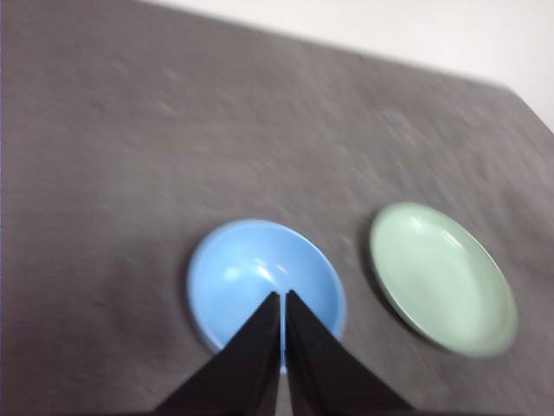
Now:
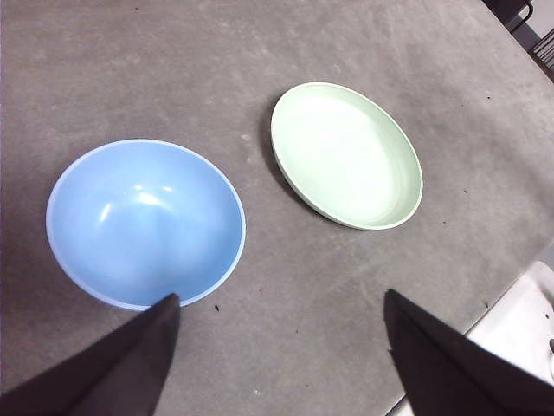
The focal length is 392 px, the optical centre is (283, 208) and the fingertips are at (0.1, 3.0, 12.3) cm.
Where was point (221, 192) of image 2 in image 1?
[325, 279]
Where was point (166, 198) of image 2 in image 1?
[277, 276]
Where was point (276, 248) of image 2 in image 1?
[360, 346]
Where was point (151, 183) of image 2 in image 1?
[269, 260]
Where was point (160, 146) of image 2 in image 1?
[285, 232]
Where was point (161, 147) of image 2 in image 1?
[285, 233]
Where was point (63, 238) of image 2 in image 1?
[202, 289]
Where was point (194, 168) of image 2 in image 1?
[307, 255]
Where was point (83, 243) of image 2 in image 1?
[213, 297]
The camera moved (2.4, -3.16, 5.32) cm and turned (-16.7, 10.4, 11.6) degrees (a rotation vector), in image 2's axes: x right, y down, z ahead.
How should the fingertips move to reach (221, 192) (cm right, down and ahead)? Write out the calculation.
In image 1: (325, 279)
Lens distortion: small
Without the rotation = (325, 279) rotated by (16.7, -10.4, -11.6) degrees = (255, 162)
Disparity in x = 255 - 221 = 34 px
Pixels from centre = 255 - 283 = -28 px
Depth = (focal length · move right - pixels from centre · move ahead) / disparity = (392 · 2.4 - (-28) · 5.32) / 34 = (940.8 - (-148.96)) / 34 = 1089.76 / 34 = 32.1 cm
Right of the camera = (x - centre x) · depth / focal length = (221 - 283) · 32.1 / 392 = -5.1 cm
Down from the camera = (y - centre y) · depth / focal length = (192 - 208) · 32.1 / 392 = -1.3 cm
From the fingertips = (right, down, depth) - fingertips = (-5.1, -1.3, 32.1) - (0.1, 3.0, 12.3) = (-5.2, -4.3, 19.8) cm
Between the fingers? no
